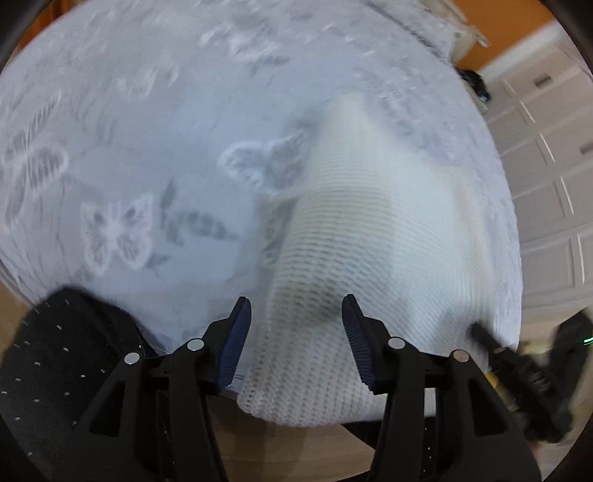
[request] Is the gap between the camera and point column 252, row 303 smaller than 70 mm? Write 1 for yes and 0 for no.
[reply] 0
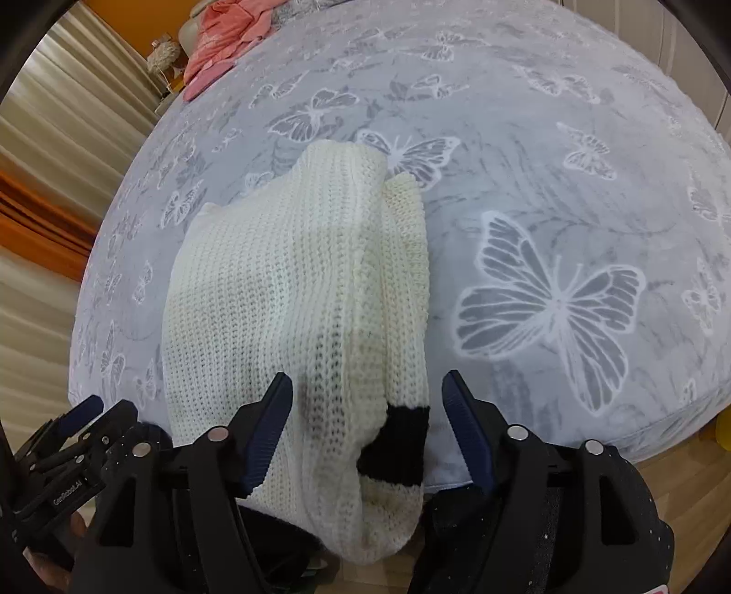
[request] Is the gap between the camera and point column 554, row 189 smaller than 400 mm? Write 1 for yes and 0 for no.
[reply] 1
